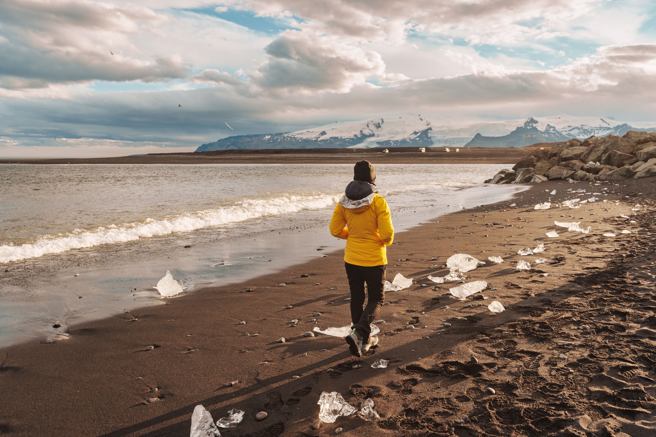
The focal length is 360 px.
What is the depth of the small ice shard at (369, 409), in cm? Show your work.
Opposite edges: (364, 400), (373, 419)
True size: about 20.9 cm
Size in pixels = sqrt((373 - 364)^2 + (419 - 400)^2) = 21 px
Distance = focal length * true size / size in pixels = 360 * 20.9 / 21 = 358.3 cm
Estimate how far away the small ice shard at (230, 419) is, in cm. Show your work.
Opposite edges: (221, 428), (241, 410)
True size: about 25.5 cm
Size in pixels = sqrt((241 - 221)^2 + (428 - 410)^2) = 27 px
Distance = focal length * true size / size in pixels = 360 * 25.5 / 27 = 340.0 cm
